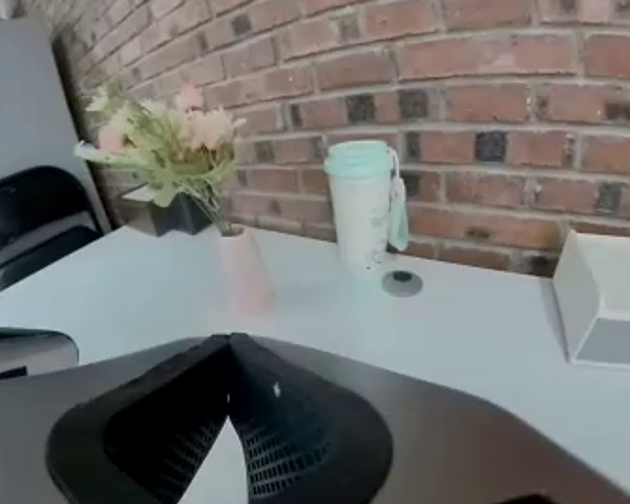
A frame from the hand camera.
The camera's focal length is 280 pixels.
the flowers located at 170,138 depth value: 24 centimeters.
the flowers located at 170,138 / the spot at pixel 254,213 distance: 37 centimeters.
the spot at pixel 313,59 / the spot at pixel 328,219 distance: 28 centimeters.
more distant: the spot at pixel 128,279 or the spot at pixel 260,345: The spot at pixel 128,279.
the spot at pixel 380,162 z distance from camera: 34 centimeters.
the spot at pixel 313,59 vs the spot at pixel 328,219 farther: The spot at pixel 328,219.
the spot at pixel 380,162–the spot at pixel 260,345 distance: 30 centimeters.
